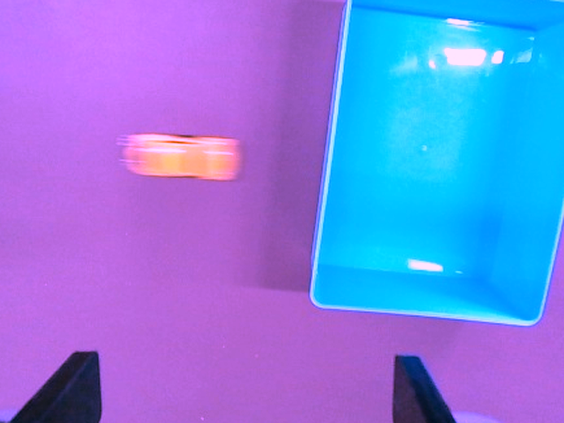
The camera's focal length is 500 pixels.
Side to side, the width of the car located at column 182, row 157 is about 0.05 metres.
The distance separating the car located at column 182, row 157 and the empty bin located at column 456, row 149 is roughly 0.31 metres.
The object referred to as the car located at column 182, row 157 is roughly 0.14 metres long.
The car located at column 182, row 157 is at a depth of 0.54 metres.
